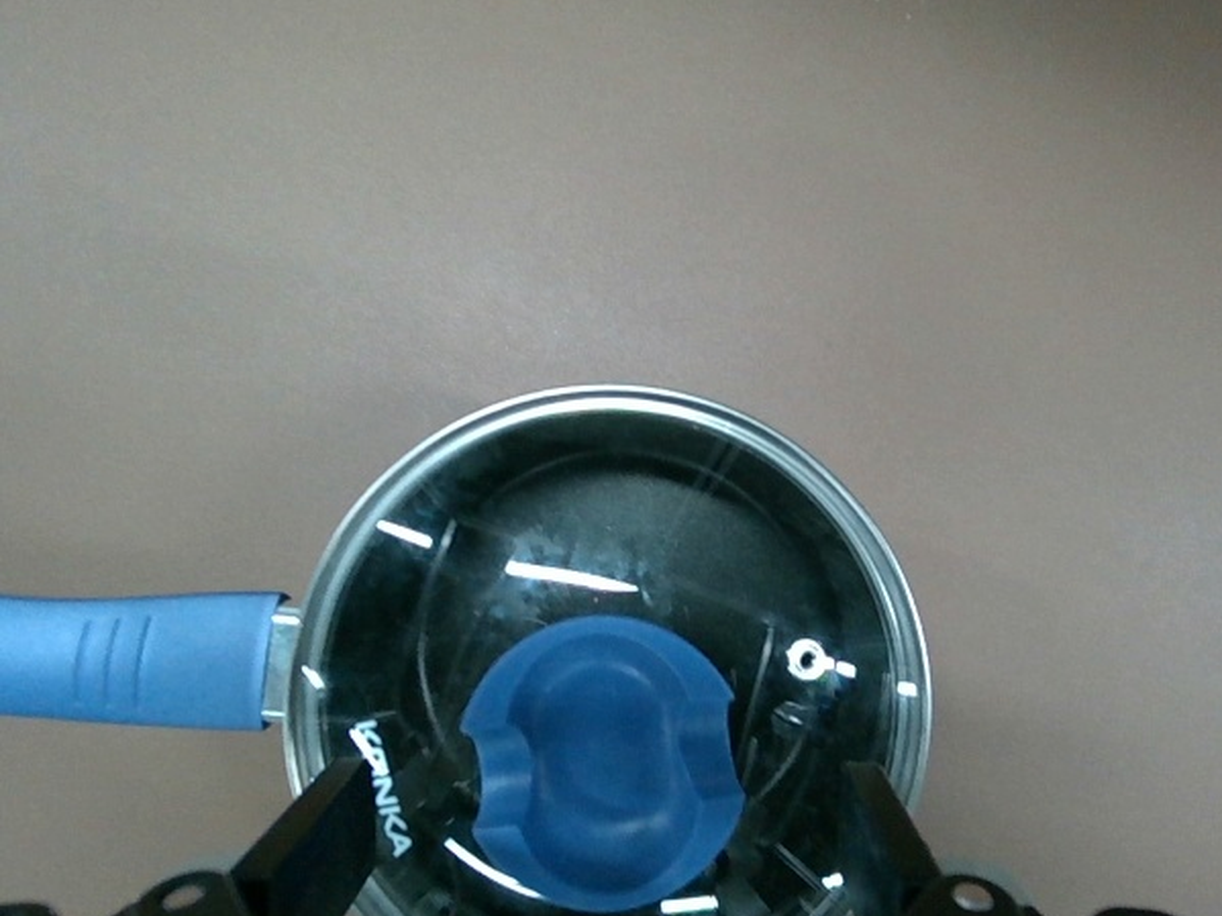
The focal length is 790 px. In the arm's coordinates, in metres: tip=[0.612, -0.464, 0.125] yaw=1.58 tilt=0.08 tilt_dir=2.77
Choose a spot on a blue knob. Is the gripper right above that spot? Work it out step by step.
Blue knob: pixel (604, 768)
Going straight down, the gripper lands at: (609, 776)
Gap right in the image ≈ -0.001 m
Gap up in the image ≈ 0.002 m
Image right, in the arm's axes = (cos(yaw), sin(yaw)) = (cos(1.58), sin(1.58)) = (-0.009, 1.000)
Image up, in the arm's axes = (-sin(yaw), cos(yaw)) = (-1.000, -0.009)
Move = gap right × image right + gap up × image up = -0.001 × (-0.009, 1.000) + 0.002 × (-1.000, -0.009) = (-0.002, -0.001) m
New position = tip + move = (0.612, -0.464) + (-0.002, -0.001) = (0.610, -0.465) m
Distance to move = √((-0.002)² + (-0.001)²) = 0.002 m
Lined up (within 0.02 m)? 0.002 < 0.02, so yes
